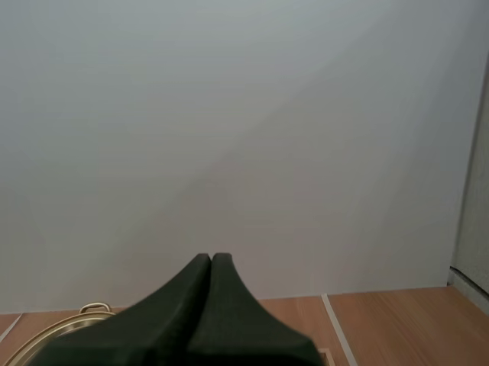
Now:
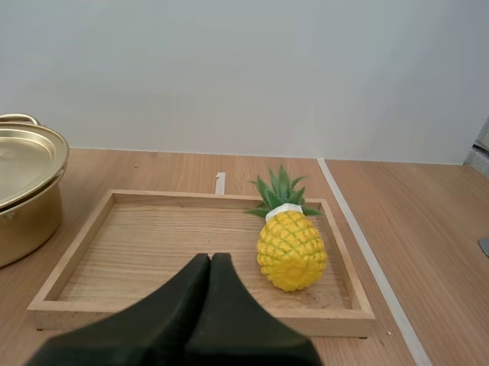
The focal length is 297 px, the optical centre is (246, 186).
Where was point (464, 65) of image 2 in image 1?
[421, 217]
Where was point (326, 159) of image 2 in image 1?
[329, 295]
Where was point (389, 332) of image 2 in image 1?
out of view
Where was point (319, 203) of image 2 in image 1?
[324, 353]
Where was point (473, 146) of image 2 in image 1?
[450, 268]
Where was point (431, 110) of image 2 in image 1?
[405, 249]
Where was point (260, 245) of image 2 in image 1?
out of view
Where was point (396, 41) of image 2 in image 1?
[364, 208]
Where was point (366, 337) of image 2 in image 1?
out of view
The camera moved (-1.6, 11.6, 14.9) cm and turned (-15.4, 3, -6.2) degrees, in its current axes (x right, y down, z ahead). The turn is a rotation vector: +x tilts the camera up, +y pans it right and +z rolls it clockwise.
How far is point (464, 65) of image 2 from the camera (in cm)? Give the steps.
Match in image 1: (421, 217)
Lens distortion: small
Corrected for the turn = (421, 217) rotated by (15.4, -3, 6.2) degrees = (401, 155)
Shift in y = 155 − 65 = 90 px
Pixels from centre = 155 − 186 = -31 px
Depth = (focal length × move down − pixels from centre × move ahead) ÷ shift = (297 × 11.6 − (-31) × 14.9) ÷ 90 = (3445.2 − (-461.9)) ÷ 90 = 3907.1 ÷ 90 = 43.4 cm
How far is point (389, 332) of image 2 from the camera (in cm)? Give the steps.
Match in image 1: out of view, so can't triangulate
Estimated depth ≈ 24.2 cm
